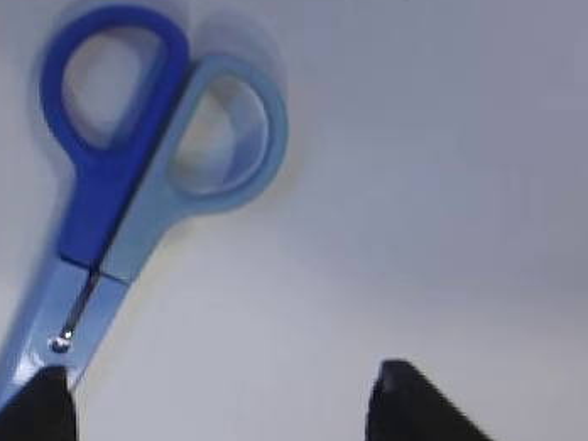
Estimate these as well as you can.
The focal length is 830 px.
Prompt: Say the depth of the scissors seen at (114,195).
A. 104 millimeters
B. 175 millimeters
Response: B.

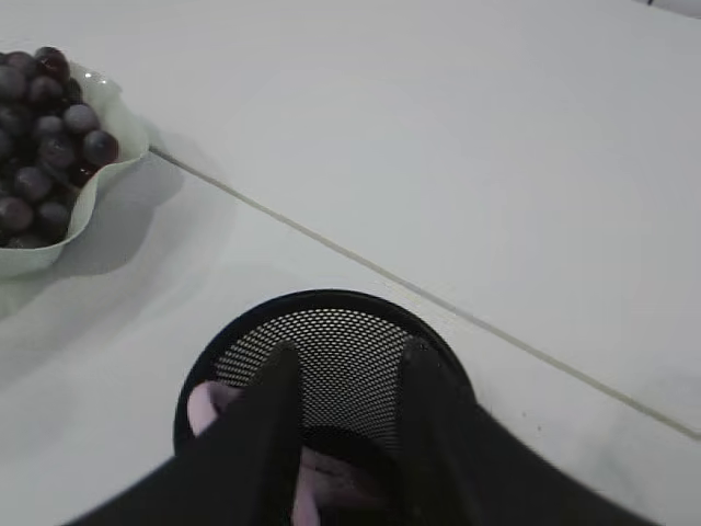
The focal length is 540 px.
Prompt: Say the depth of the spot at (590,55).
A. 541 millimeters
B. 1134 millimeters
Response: A.

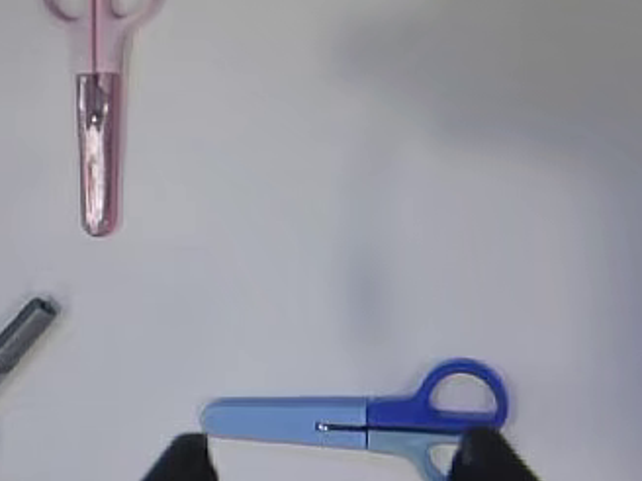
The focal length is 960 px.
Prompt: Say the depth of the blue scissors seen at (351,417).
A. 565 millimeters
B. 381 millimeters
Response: B.

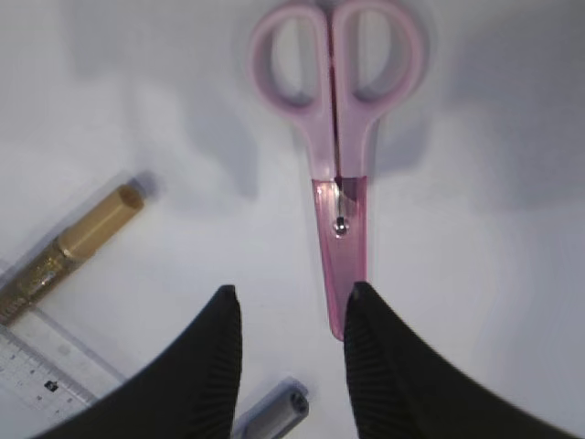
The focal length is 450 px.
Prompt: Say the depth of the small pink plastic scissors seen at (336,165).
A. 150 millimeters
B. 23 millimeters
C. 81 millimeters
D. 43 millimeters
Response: A.

